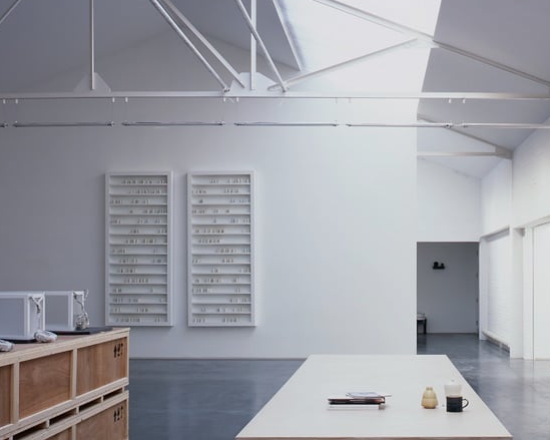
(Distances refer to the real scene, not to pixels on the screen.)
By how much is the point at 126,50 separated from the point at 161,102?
1097 mm

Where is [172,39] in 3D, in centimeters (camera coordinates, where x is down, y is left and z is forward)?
(-278, 157, 1156)

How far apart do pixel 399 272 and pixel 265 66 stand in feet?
12.7

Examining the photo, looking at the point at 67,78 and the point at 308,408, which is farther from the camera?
the point at 67,78

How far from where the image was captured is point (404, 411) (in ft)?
10.2

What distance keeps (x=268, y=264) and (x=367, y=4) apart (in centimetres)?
446

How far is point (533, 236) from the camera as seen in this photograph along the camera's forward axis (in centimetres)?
1128

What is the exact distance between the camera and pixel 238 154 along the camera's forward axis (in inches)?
433

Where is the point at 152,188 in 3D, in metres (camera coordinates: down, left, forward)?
(-0.45, 1.83, 11.03)

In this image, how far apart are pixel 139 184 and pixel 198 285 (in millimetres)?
1765

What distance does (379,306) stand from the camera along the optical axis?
10679 mm

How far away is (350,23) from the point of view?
28.3 feet

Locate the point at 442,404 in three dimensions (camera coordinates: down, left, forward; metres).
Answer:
(0.88, -0.80, 3.31)

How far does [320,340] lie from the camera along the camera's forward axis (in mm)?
10691

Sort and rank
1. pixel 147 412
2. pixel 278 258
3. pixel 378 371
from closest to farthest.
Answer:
pixel 378 371 → pixel 147 412 → pixel 278 258

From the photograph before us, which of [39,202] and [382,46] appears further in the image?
[39,202]

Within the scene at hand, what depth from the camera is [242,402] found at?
7.35m

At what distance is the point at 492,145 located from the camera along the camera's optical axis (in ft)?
39.8

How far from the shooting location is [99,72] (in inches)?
461

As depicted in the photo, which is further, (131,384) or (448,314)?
(448,314)

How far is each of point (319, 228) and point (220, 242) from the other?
1.49 metres

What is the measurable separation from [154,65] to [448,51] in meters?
5.41

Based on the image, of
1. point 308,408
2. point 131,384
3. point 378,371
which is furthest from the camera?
point 131,384
